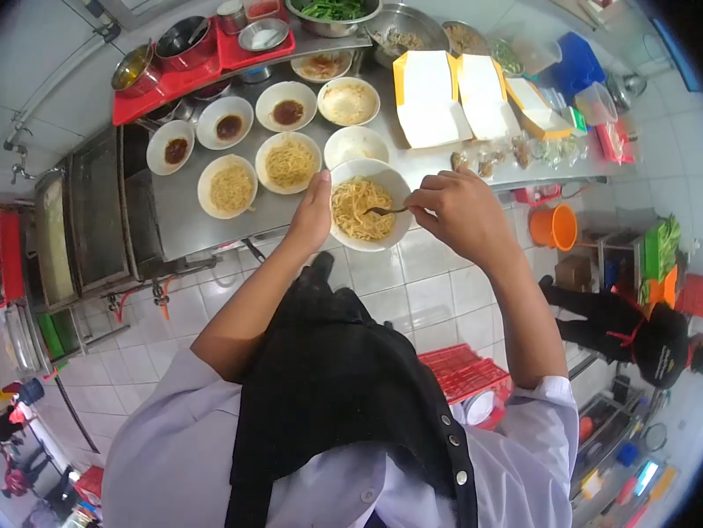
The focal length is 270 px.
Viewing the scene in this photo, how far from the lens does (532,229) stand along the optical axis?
1.641m

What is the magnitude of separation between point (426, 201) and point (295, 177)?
0.396 meters

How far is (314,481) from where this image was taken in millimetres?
155

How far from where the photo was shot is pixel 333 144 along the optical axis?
628mm

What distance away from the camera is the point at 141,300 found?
142.5cm

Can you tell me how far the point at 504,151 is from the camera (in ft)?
2.237

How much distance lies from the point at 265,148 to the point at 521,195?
5.693ft

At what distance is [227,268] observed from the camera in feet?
4.940

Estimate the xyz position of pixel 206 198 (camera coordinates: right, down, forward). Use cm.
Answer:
(-35.6, -16.7, 59.0)

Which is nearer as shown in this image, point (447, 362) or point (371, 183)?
point (371, 183)

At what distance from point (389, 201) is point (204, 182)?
45.2 cm

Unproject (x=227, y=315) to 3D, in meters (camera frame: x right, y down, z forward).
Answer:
(-0.186, 0.077, 0.371)

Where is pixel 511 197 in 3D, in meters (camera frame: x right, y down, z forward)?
(1.109, -0.459, 1.590)

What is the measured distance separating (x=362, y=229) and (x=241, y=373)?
28.1cm

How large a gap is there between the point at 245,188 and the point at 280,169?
9.6 cm

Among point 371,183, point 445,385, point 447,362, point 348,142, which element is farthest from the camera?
point 447,362

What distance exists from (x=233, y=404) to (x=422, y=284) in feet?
4.842

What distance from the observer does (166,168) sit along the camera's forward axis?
56.1cm

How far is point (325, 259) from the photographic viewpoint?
1534 mm

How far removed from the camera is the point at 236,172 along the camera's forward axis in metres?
0.590

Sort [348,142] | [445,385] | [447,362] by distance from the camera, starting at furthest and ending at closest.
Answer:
[447,362] > [445,385] > [348,142]

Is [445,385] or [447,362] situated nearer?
[445,385]
